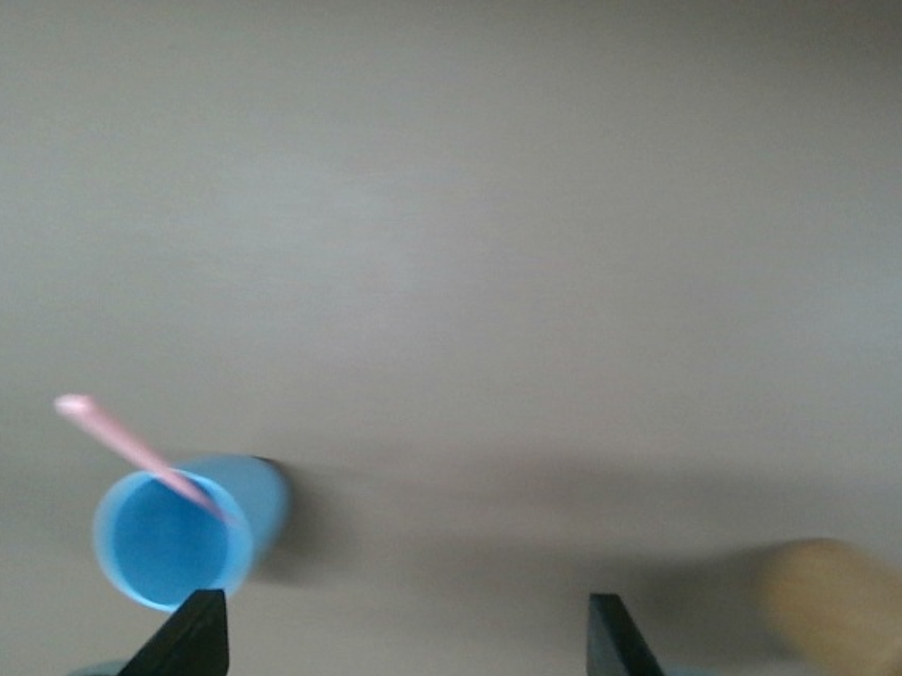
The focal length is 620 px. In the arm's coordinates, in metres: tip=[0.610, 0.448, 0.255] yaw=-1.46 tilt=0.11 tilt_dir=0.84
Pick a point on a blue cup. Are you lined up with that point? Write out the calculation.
Blue cup: pixel (161, 547)
Where the gripper would land: (463, 460)
Gap right in the image ≈ -0.184 m
Gap up in the image ≈ -0.046 m
Image right, in the arm's axes = (cos(yaw), sin(yaw)) = (cos(-1.46), sin(-1.46)) = (0.111, -0.994)
Image up, in the arm's axes = (-sin(yaw), cos(yaw)) = (0.994, 0.111)
Move = gap right × image right + gap up × image up = -0.184 × (0.111, -0.994) + (-0.046) × (0.994, 0.111) = (-0.066, 0.178) m
Goal = tip + move = (0.610, 0.448) + (-0.066, 0.178) = (0.544, 0.626) m
Length of the move = √((-0.066)² + 0.178²) = 0.190 m
Lined up (within 0.02 m)? 0.190 ≥ 0.02, so no
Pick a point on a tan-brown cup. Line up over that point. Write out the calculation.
Tan-brown cup: pixel (880, 635)
Where the gripper would land: (463, 460)
Gap right in the image ≈ 0.207 m
Gap up in the image ≈ -0.070 m
Image right, in the arm's axes = (cos(yaw), sin(yaw)) = (cos(-1.46), sin(-1.46)) = (0.111, -0.994)
Image up, in the arm's axes = (-sin(yaw), cos(yaw)) = (0.994, 0.111)
Move = gap right × image right + gap up × image up = 0.207 × (0.111, -0.994) + (-0.070) × (0.994, 0.111) = (-0.047, -0.214) m
Goal = tip + move = (0.610, 0.448) + (-0.047, -0.214) = (0.563, 0.234) m
Length of the move = √((-0.047)² + (-0.214)²) = 0.219 m
Lined up to begin with (within 0.02 m)? 0.219 ≥ 0.02, so no
